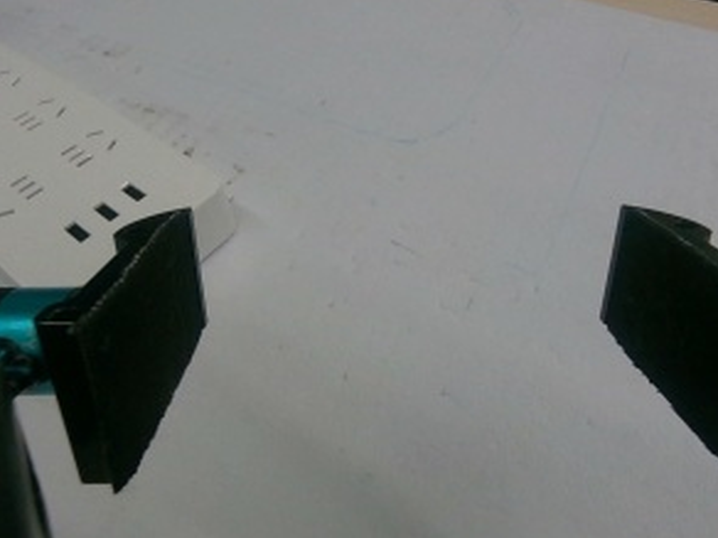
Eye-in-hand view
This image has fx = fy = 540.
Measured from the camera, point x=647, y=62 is 33.0cm away.
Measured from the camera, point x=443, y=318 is 22.1cm away.
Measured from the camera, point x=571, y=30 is 35.4cm away.
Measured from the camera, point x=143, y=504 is 17.9cm away.
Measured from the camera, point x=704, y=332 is 8.3cm away.
